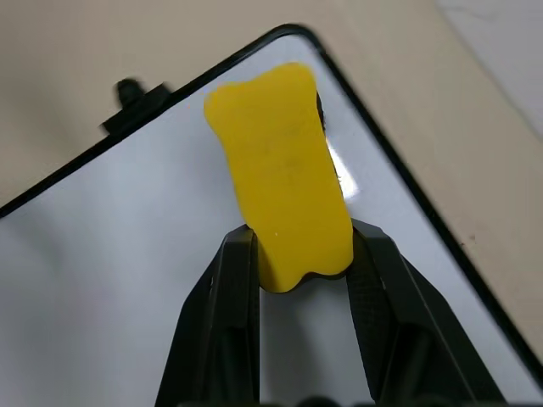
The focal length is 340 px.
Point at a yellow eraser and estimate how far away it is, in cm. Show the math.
Location: (265, 120)
Endpoints: (253, 79), (317, 273)
Size in pixels = sqrt((317 - 253)**2 + (273 - 79)**2) = 204 px
Actual size ~ 5.7 cm
Depth = focal length * actual size / size in pixels = 340 * 5.7 / 204 = 9.5 cm
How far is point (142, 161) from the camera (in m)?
0.128
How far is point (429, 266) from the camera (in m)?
0.101
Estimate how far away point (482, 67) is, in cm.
11.9
